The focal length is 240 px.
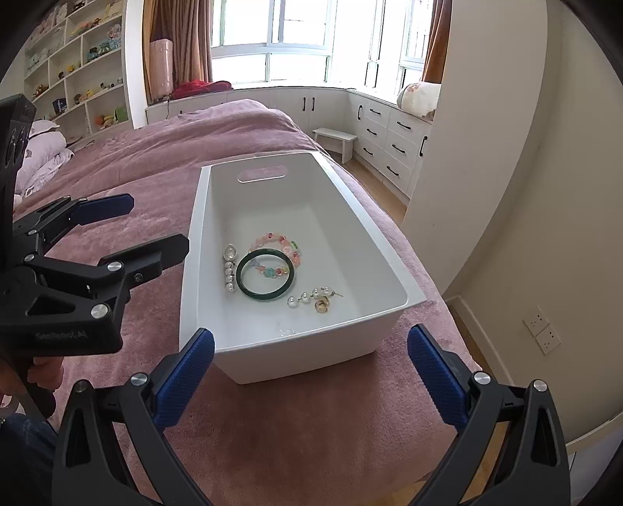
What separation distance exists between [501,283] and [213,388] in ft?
3.09

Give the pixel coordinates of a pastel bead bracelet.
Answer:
[278,239]

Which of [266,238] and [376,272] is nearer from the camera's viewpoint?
[376,272]

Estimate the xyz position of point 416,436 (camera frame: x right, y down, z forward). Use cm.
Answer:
(9.9, 16.7, 16.4)

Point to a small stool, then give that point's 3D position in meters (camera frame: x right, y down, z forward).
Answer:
(334, 136), at (0.193, -1.027, 1.807)

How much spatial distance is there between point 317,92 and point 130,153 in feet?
5.56

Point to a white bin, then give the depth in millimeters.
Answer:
[350,194], 267 millimeters

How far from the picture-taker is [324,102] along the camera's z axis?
1.80 metres

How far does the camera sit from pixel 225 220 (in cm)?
37.1

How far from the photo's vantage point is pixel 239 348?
0.14 metres

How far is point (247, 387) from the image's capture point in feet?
0.66

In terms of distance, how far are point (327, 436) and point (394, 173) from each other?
1624 millimetres

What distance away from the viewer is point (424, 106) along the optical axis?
3.298 feet

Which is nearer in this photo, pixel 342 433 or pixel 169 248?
pixel 169 248

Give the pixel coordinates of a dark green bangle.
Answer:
[264,290]

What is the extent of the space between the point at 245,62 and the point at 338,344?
106.63 inches

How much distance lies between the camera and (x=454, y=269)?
2.573 feet

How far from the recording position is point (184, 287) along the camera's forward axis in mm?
169

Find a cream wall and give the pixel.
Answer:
(545, 233)

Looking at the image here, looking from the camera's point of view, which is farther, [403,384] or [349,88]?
[349,88]

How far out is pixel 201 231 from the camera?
0.21 m

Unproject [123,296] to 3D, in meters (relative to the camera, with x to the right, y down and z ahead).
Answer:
(-0.079, 0.016, 0.077)
